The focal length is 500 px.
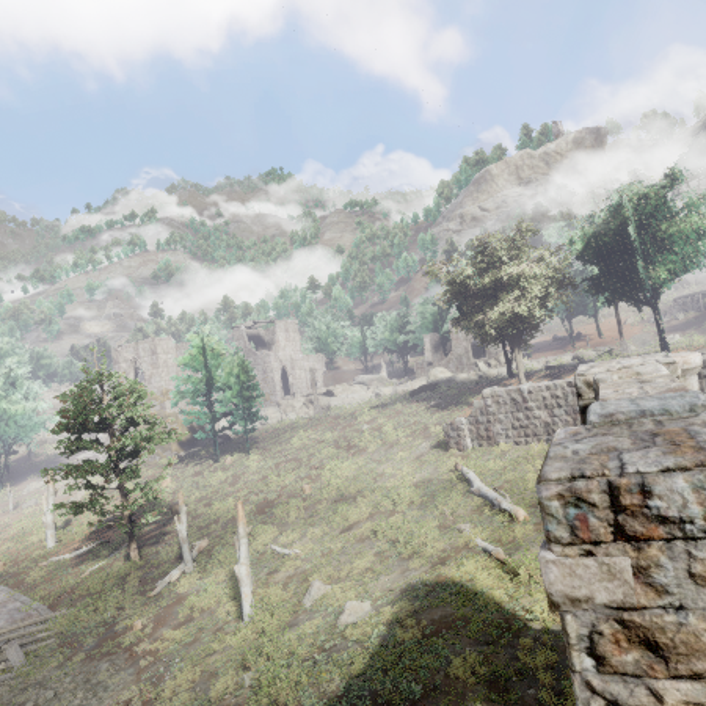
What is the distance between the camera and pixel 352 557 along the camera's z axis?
18.1 metres

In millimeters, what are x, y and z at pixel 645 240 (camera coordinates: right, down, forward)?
(18134, -6863, 29341)

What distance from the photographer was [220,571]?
66.7 feet

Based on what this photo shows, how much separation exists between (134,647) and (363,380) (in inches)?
1808

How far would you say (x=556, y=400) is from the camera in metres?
22.1

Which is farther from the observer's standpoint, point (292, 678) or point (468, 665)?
point (292, 678)

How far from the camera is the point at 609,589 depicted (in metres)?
2.32

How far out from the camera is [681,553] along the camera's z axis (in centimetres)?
217

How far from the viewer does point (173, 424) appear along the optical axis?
47005 millimetres

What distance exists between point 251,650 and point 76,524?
2675 cm

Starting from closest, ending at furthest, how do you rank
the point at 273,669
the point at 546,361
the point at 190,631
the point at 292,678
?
1. the point at 292,678
2. the point at 273,669
3. the point at 190,631
4. the point at 546,361

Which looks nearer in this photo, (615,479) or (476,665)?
(615,479)

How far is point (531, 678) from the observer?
31.2ft

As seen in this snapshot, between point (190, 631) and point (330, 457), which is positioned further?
point (330, 457)

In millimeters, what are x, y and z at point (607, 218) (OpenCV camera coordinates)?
(16358, -8495, 30628)

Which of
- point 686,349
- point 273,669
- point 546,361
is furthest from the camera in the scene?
point 546,361

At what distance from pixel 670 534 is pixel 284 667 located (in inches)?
435

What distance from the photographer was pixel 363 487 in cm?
2476

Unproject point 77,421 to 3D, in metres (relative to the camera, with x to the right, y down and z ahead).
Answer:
(-11.87, 3.06, 23.38)

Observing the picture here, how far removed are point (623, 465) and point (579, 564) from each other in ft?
1.77

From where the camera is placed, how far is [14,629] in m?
21.1

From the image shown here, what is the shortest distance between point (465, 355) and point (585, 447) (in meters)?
55.0

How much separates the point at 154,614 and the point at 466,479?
13.0m
